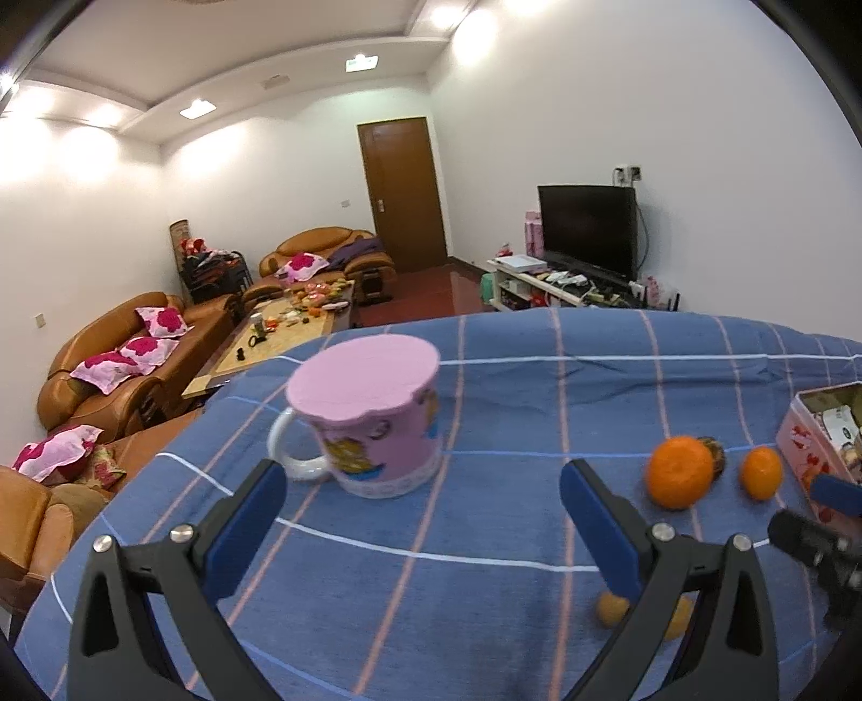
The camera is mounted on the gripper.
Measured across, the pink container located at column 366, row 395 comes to 10 centimetres.
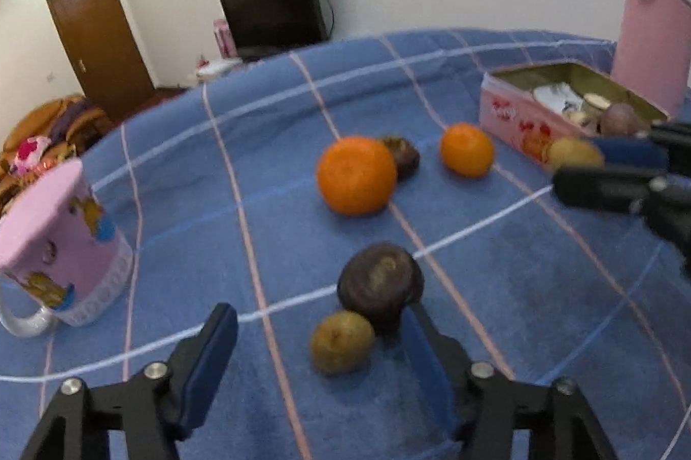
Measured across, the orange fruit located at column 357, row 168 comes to 5 centimetres.
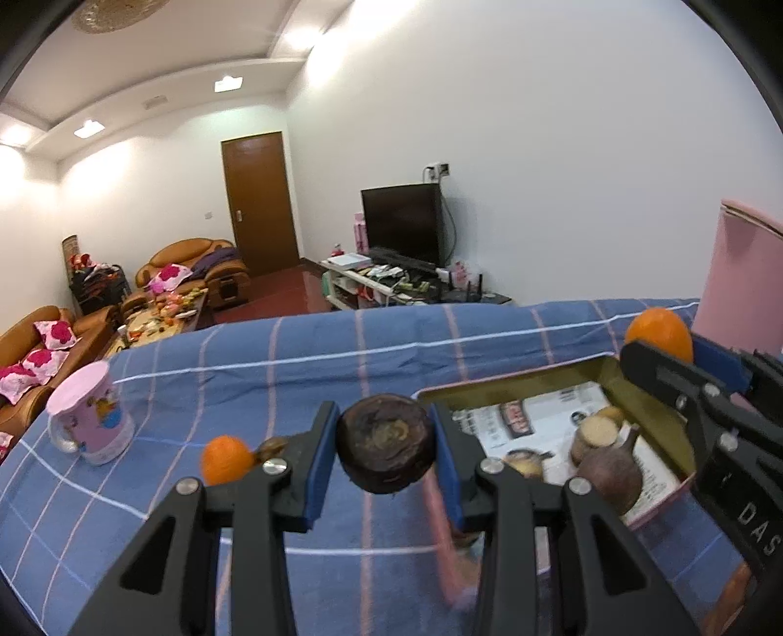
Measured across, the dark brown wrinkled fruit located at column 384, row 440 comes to 4 centimetres.
